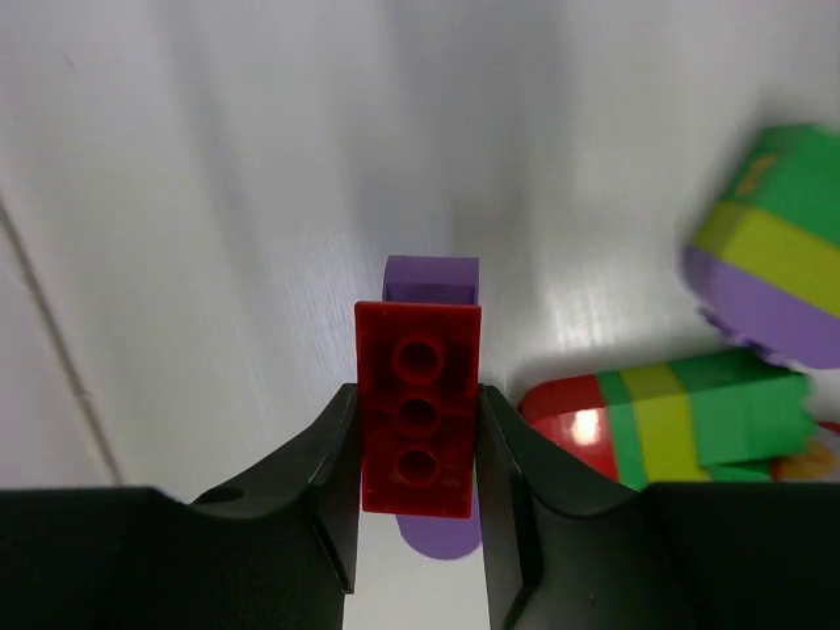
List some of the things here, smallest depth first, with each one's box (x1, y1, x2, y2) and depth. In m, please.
1. purple toy block: [382, 256, 479, 304]; 0.170 m
2. purple toy block: [682, 247, 840, 369]; 0.176 m

